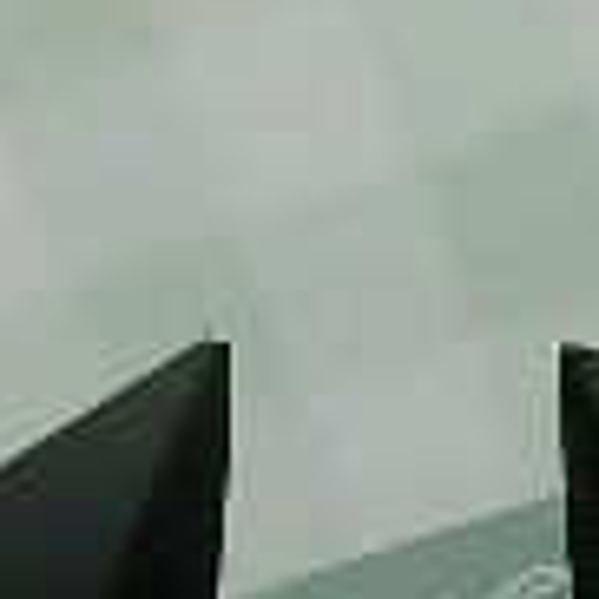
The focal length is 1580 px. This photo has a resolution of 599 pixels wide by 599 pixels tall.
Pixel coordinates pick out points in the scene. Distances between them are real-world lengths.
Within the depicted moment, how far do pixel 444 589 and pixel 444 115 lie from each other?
0.103 m

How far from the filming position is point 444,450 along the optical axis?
0.335 metres

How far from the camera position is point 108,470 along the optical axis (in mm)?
92

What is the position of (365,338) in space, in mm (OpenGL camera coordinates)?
(14, -8, -330)

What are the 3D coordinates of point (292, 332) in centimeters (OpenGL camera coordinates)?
(-0.1, -0.7, -33.2)

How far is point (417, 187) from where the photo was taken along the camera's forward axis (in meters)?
0.320

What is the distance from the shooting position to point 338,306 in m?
0.329

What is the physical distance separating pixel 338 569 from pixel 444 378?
0.161 feet

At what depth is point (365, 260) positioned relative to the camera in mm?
325

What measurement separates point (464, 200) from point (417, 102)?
22mm

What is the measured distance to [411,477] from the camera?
337 mm

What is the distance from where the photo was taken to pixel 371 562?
13.55 inches

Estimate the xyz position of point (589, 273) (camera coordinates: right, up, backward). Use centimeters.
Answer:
(5.9, 0.5, -32.0)

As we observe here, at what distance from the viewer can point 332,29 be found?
31.3 centimetres

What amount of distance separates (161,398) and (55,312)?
23.7cm

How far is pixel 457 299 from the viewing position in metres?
0.325

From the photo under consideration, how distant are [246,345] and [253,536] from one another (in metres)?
0.043

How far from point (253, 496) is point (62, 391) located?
0.046 metres
